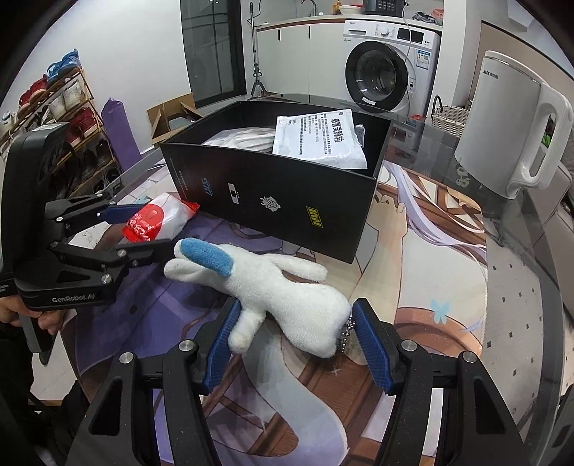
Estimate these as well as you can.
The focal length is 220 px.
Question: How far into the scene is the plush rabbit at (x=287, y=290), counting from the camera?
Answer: Its depth is about 0.110m.

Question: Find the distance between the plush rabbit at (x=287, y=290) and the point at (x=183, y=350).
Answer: About 0.059m apart.

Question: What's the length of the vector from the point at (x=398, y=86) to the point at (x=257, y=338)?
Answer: Straight line: 1.268m.

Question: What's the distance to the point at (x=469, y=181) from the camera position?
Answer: I'd say 0.246m.

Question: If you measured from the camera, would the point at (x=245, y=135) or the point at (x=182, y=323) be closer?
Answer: Closer: the point at (x=182, y=323)

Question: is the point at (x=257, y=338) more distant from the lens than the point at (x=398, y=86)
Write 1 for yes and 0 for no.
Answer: 0

